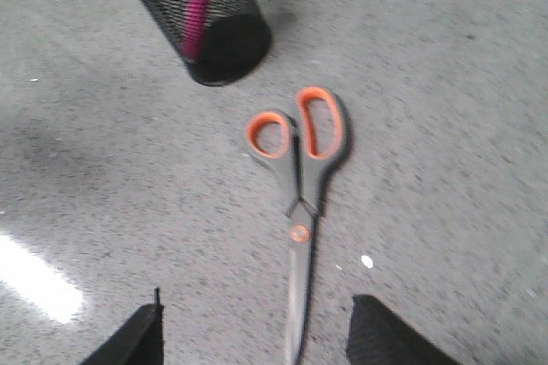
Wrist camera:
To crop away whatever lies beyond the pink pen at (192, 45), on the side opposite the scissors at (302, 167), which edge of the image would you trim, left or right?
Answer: left
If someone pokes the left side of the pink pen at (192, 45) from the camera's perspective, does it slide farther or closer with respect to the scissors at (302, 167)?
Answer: closer
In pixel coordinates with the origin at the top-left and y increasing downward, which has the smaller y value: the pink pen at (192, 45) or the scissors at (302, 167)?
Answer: the pink pen
